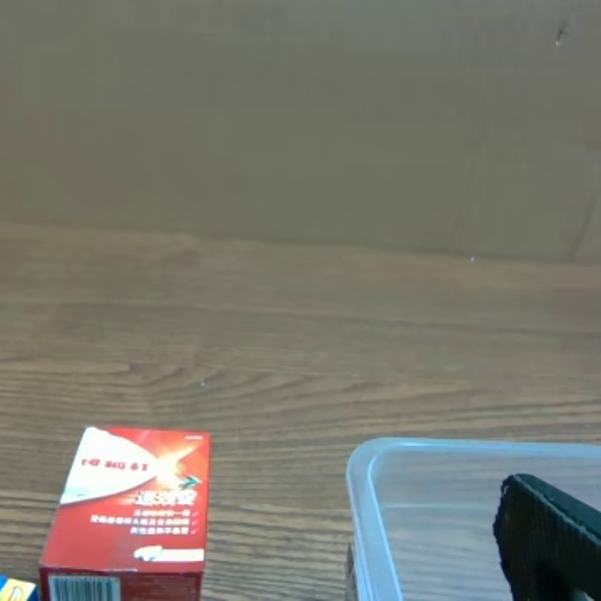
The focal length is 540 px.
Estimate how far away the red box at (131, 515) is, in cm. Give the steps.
Physical size: about 7.1 cm
Opposite edges: (55, 512), (207, 518)
Apparent size = sqrt((207 - 55)^2 + (518 - 512)^2) = 152 px
Depth = focal length * physical size / apparent size = 540 * 7.1 / 152 = 25.2 cm
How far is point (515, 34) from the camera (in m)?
0.51
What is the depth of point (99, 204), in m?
0.60
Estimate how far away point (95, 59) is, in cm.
52.7
